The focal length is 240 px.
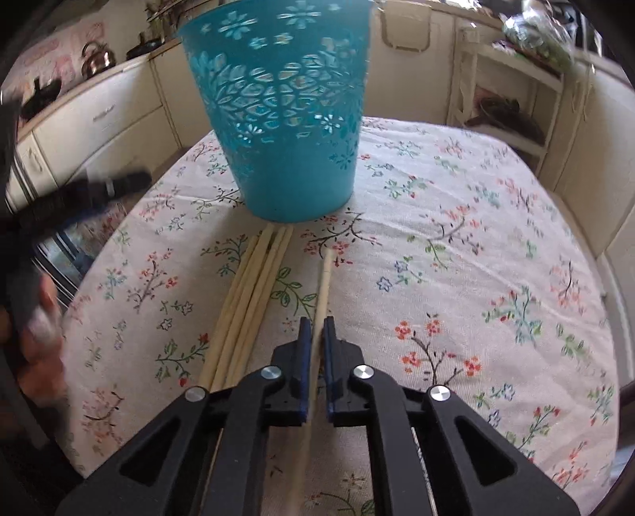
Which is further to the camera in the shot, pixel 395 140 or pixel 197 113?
pixel 197 113

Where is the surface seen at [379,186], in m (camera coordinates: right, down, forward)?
(0.055, -0.072, 0.207)

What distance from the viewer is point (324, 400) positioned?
106mm

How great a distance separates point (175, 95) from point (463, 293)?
1.539m

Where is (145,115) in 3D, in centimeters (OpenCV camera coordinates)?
(-95.7, -83.3, 89.5)

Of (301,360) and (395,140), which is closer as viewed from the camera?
(301,360)

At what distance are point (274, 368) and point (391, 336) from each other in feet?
0.229

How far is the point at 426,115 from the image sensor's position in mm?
795

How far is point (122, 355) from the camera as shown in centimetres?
12.0

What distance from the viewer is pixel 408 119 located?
0.841m

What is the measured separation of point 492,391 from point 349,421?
0.291 ft

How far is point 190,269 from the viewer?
0.164 metres

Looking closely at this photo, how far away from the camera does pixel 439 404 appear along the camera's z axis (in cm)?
6.0

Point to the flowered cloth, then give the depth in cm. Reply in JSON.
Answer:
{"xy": [457, 258], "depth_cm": 15.2}

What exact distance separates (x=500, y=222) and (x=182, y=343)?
0.261 metres

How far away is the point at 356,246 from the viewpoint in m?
0.165

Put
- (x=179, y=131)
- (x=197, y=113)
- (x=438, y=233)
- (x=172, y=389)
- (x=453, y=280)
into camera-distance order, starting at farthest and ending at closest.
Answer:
(x=179, y=131) > (x=197, y=113) > (x=438, y=233) > (x=453, y=280) > (x=172, y=389)

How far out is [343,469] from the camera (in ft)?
0.270
